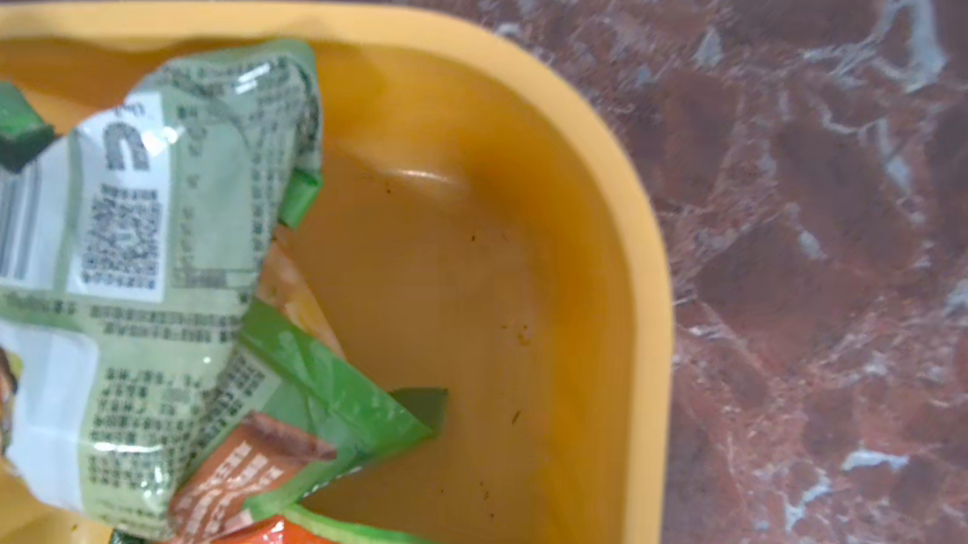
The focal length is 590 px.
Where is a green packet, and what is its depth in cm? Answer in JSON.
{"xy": [183, 416], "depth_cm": 9.0}
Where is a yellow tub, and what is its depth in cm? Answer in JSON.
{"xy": [481, 258], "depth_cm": 15.6}
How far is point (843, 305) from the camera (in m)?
0.150
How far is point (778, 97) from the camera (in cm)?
14.8
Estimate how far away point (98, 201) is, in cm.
9.1
